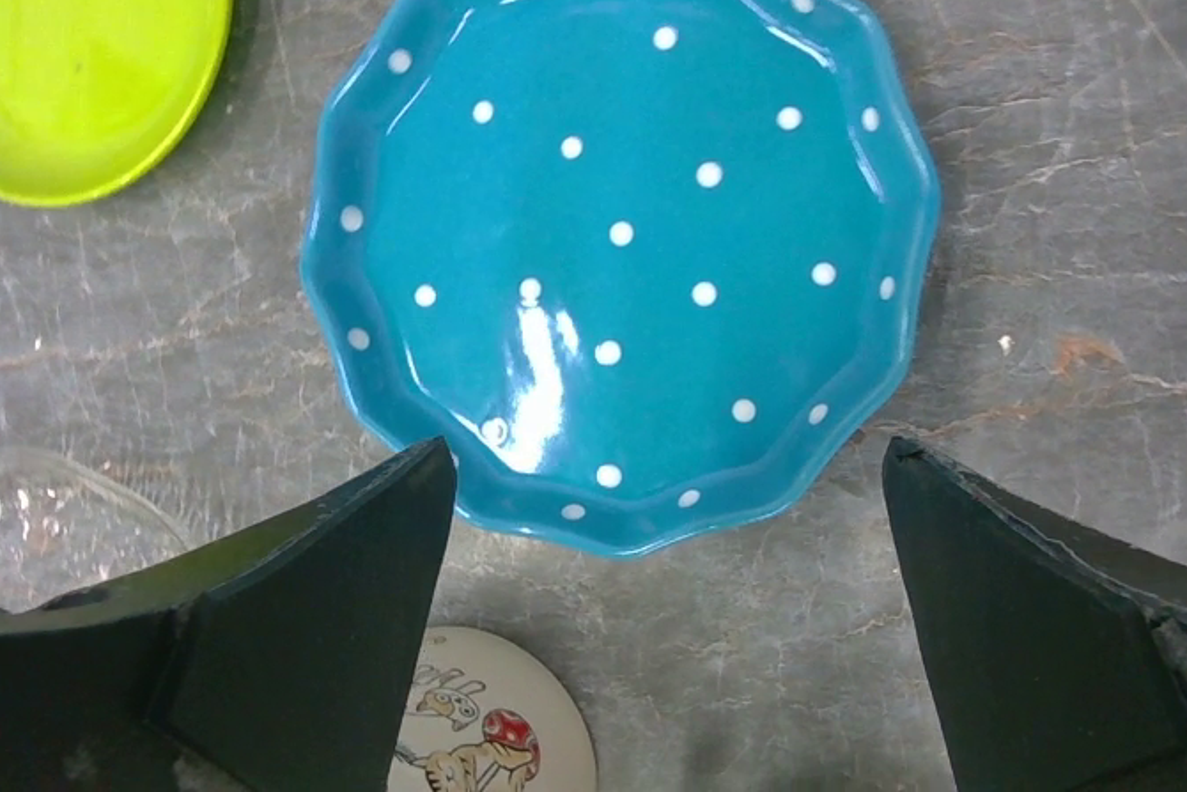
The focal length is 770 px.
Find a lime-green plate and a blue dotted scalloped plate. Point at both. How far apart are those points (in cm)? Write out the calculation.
Lime-green plate: at (75, 25), depth ≈ 28.5 cm
Blue dotted scalloped plate: at (619, 241), depth ≈ 24.4 cm
Gap across the image ≈ 22.5 cm
Depth gap = 28.5 − 24.4 = 4.1 cm
Total distance = √(gap across the image² + depth gap²) = √(22.5² + 4.1²) = 22.9 cm
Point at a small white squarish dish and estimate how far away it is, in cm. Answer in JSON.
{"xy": [493, 737], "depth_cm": 21.5}
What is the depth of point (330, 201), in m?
0.25
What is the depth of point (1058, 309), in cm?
23.0
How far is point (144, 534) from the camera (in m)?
0.29
